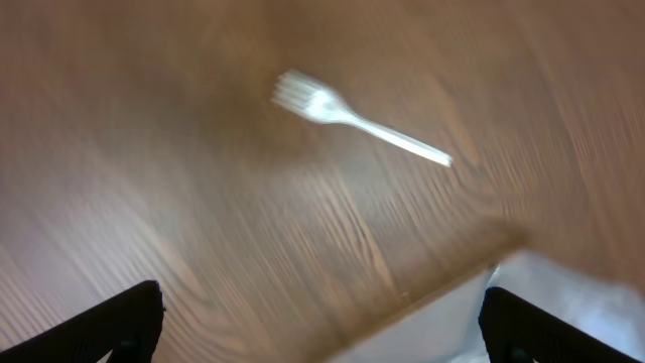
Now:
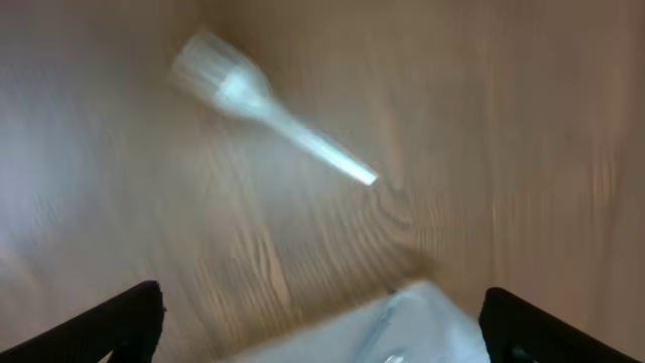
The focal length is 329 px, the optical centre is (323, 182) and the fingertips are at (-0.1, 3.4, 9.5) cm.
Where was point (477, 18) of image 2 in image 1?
out of view
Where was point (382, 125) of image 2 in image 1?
[446, 111]
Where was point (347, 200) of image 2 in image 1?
[429, 182]
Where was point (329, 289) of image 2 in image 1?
[428, 269]
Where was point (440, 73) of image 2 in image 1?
[487, 55]
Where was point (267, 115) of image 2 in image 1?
[348, 117]
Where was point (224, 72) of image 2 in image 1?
[310, 93]
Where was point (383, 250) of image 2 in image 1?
[473, 225]
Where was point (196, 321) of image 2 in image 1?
[317, 311]
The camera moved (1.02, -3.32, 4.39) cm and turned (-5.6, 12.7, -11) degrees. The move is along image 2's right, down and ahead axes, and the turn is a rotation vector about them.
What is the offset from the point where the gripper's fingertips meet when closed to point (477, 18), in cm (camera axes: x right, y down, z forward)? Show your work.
Same point in image 1: out of view, so can't triangulate
Depth by eye ≈ 25.4 cm
Right of the camera ≈ 12.0 cm
Down from the camera ≈ -12.8 cm
From the fingertips = (right, down, depth) − fingertips = (12.0, -12.8, 25.4) − (-0.1, 3.4, 9.5) = (12.1, -16.2, 15.9) cm
Between the fingers? no
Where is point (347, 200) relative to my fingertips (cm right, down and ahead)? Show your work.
Same point in image 1: (429, 182)
Lens distortion: small
Corrected for the turn = (429, 182) rotated by (5.6, -12.7, 11) degrees = (354, 163)
Parallax in y = 163 − 200 = -37 px
Pixels from centre = 163 − 182 = -19 px
Depth = (focal length × move down − pixels from centre × move ahead) ÷ parallax = (329 × (-3.32) − (-19) × 4.39) ÷ (-37) = (-1092.28 − (-83.41)) ÷ (-37) = -1008.87 ÷ (-37) = 27.3 cm
Right of the camera = (x − centre x) × depth ÷ focal length = (347 − 323) × 27.3 ÷ 329 = 2.0 cm
Down from the camera = (y − centre y) × depth ÷ focal length = (200 − 182) × 27.3 ÷ 329 = 1.5 cm
From the fingertips = (right, down, depth) − fingertips = (2.0, 1.5, 27.3) − (-0.1, 3.4, 9.5) = (2.1, -1.9, 17.8) cm
Between the fingers? no
